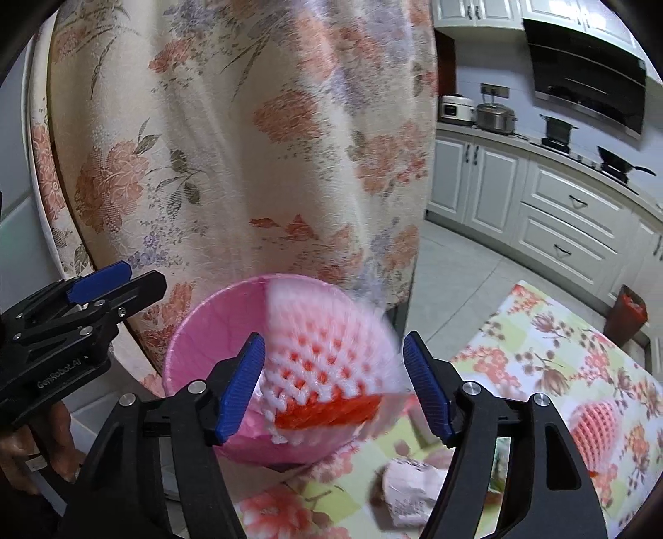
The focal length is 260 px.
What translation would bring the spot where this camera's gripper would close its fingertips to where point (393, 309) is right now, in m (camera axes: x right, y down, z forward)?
(0.180, 0.070, 0.612)

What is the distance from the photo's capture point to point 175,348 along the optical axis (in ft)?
0.834

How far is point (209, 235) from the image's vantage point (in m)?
0.308

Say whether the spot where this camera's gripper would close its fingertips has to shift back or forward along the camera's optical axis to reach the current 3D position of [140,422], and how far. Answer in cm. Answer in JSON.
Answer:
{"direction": "back", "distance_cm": 7.6}

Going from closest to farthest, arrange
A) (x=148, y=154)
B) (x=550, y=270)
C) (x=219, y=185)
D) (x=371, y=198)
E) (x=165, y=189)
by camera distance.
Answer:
1. (x=148, y=154)
2. (x=165, y=189)
3. (x=219, y=185)
4. (x=371, y=198)
5. (x=550, y=270)

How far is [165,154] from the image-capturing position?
0.223 meters

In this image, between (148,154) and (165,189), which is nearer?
(148,154)

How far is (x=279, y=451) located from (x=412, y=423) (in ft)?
0.505

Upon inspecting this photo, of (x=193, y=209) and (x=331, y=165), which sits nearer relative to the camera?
(x=193, y=209)

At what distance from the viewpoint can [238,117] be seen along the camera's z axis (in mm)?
255

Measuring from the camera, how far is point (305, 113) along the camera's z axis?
261 mm

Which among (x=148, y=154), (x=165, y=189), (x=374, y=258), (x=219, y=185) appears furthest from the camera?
(x=374, y=258)

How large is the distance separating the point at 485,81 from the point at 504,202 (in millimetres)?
1102

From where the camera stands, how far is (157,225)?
0.240 metres

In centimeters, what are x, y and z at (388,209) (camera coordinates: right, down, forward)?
(10.7, -12.6, 48.0)

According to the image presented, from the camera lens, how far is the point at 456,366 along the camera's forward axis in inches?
11.47

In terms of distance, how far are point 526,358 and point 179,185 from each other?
51.7cm

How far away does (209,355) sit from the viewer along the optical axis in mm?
324

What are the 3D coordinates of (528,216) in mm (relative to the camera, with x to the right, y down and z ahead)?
(1203, -357, 1210)

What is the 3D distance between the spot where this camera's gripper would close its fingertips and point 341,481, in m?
0.185

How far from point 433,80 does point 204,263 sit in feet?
1.802

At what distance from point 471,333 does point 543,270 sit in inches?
31.99

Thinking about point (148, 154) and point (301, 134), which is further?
point (301, 134)

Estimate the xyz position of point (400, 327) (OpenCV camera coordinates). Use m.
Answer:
(0.224, 0.179, 0.822)

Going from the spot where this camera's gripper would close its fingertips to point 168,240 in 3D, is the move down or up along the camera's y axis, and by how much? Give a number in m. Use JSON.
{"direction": "up", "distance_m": 0.077}

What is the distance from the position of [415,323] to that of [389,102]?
3.222ft

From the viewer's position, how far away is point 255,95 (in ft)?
0.795
